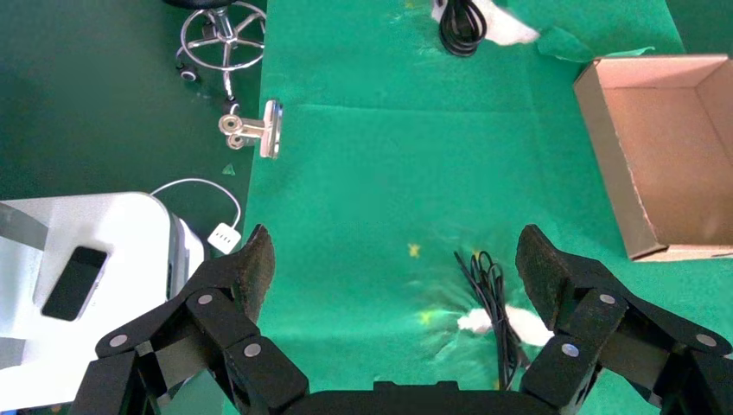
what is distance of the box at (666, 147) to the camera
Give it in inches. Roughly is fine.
19
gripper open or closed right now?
open
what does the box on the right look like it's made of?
brown cardboard
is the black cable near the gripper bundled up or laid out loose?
bundled up
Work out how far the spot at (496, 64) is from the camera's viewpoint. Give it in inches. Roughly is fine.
20
